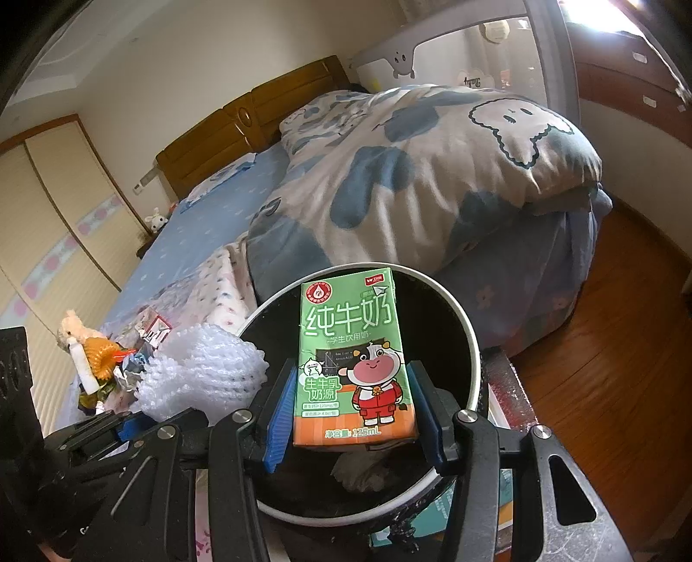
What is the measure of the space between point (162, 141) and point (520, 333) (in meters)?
2.794

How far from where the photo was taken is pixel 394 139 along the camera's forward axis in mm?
341

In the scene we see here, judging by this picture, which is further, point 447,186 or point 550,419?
point 550,419

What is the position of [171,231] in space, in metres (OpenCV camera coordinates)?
(-1.133, -0.413, 1.362)

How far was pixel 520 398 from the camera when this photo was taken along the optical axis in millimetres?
418

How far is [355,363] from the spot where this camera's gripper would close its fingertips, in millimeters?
24

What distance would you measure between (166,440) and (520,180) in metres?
0.375

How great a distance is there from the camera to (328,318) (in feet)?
0.413

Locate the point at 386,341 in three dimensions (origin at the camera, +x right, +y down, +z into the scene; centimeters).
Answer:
(1.5, 1.9, 11.1)

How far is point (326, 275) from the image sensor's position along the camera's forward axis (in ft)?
0.783

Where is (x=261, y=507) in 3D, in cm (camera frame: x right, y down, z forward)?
(-5.2, 12.1, 11.1)

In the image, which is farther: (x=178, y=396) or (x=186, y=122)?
(x=186, y=122)

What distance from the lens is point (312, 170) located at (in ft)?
1.401

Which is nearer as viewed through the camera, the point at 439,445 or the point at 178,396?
the point at 439,445

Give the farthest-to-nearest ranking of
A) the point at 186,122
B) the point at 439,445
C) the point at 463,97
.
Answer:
the point at 186,122, the point at 463,97, the point at 439,445

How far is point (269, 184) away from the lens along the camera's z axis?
993mm

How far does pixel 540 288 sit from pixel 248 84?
2396 mm

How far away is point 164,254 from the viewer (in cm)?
105.4

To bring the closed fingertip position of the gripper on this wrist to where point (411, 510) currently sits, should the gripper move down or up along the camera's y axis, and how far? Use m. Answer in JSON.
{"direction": "down", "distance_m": 0.084}

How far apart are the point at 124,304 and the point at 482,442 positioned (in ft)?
4.388

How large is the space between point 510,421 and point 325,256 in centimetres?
44.5

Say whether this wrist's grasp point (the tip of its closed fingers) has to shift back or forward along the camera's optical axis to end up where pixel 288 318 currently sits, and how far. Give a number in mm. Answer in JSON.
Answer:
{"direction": "forward", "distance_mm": 118}

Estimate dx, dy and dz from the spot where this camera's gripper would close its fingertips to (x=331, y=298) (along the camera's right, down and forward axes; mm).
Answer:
(-11, -35, 5)

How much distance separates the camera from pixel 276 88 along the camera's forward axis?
1.606 m

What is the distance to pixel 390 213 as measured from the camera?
0.288m

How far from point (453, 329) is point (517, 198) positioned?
0.220 metres

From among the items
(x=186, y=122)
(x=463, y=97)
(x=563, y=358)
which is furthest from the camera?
(x=186, y=122)
